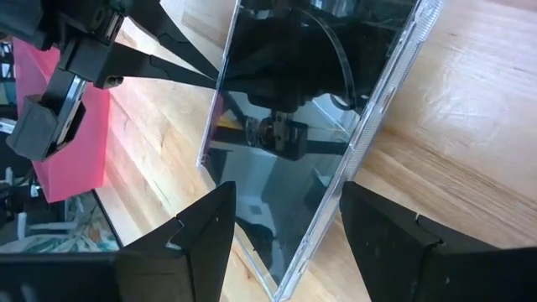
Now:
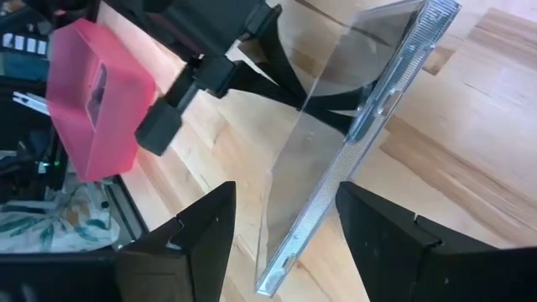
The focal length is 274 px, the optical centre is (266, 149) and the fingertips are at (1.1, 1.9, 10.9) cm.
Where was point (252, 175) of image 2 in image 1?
[196, 177]
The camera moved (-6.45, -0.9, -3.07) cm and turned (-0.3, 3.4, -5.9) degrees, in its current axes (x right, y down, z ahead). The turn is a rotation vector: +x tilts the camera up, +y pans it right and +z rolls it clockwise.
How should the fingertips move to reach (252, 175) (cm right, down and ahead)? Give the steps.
Match in image 1: (196, 177)
Lens distortion: small
With the camera's turn undone = (196, 177) rotated by (0.3, -3.4, 5.9) degrees = (176, 168)
Shift in x = 176 - 252 = -76 px
Pixels from centre = 176 - 266 = -90 px
Depth = (focal length * move right - pixels from centre * move ahead) / shift = (274 * (-6.45) - (-90) * (-3.07)) / (-76) = (-1767.3 - 276.3) / (-76) = -2043.6 / (-76) = 26.9 cm
Right of the camera = (x - centre x) * depth / focal length = (252 - 266) * 26.9 / 274 = -1.4 cm
Down from the camera = (y - centre y) * depth / focal length = (175 - 149) * 26.9 / 274 = 2.6 cm
Offset = (right, down, depth) - fingertips = (-1.4, 2.6, 26.9) - (1.1, 1.9, 10.9) = (-2.5, 0.7, 16.0) cm
Between the fingers? no
